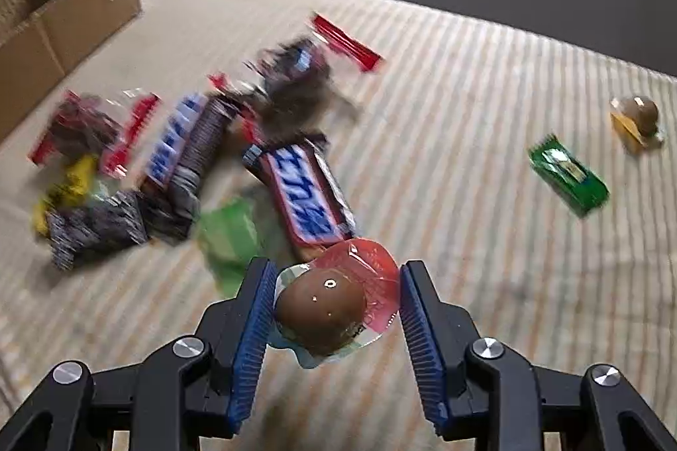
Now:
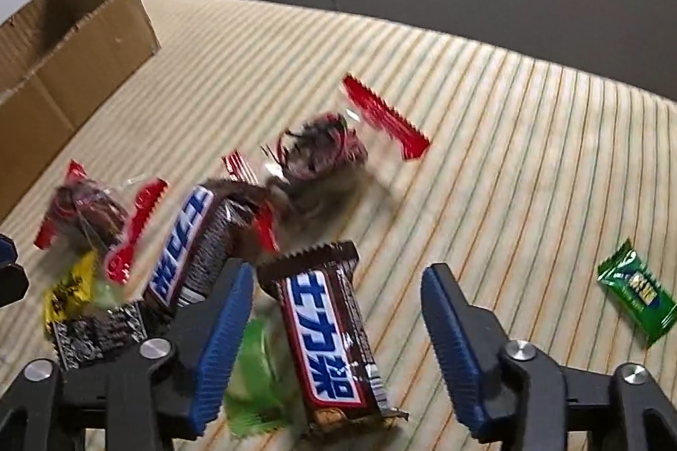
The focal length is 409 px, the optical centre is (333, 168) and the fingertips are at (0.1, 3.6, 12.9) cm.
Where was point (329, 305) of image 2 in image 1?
[308, 168]
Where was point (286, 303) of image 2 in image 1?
[269, 171]
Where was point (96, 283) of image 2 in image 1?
[93, 179]
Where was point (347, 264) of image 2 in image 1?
[320, 144]
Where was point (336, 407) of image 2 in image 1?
[319, 245]
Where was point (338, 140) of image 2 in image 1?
[310, 55]
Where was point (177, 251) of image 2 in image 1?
[173, 141]
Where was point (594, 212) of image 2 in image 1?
[523, 116]
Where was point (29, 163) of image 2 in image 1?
[21, 100]
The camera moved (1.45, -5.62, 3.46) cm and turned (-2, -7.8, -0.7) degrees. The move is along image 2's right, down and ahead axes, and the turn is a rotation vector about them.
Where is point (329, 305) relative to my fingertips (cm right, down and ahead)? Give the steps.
Match in image 1: (308, 168)
Lens distortion: small
Corrected for the turn = (308, 168) rotated by (2, 7.8, 0.7) degrees = (364, 154)
Disparity in y = 154 - 305 = -151 px
Pixels from centre = 154 - 168 = -14 px
Depth = (focal length * move down - pixels from centre * move ahead) / disparity = (409 * (-5.62) - (-14) * 3.46) / (-151) = (-2298.58 - (-48.44)) / (-151) = -2250.14 / (-151) = 14.9 cm
Right of the camera ~ -0.1 cm
Down from the camera ~ 5.2 cm
From the fingertips = (right, down, depth) - fingertips = (-0.1, 5.2, 14.9) - (0.1, 3.6, 12.9) = (-0.2, 1.6, 2.0) cm
Would the fingertips close on that exact spot? no
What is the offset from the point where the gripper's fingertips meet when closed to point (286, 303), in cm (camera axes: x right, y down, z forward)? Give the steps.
Match in image 1: (269, 171)
Lens distortion: small
Corrected for the turn = (269, 171) rotated by (2, 7.8, 0.7) degrees = (325, 156)
Disparity in y = 156 - 303 = -147 px
Pixels from centre = 156 - 168 = -12 px
Depth = (focal length * move down - pixels from centre * move ahead) / disparity = (409 * (-5.62) - (-12) * 3.46) / (-147) = (-2298.58 - (-41.52)) / (-147) = -2257.06 / (-147) = 15.4 cm
Right of the camera ~ -1.8 cm
Down from the camera ~ 5.3 cm
From the fingertips = (right, down, depth) - fingertips = (-1.8, 5.3, 15.4) - (0.1, 3.6, 12.9) = (-1.9, 1.7, 2.5) cm
Would the fingertips close on that exact spot? no
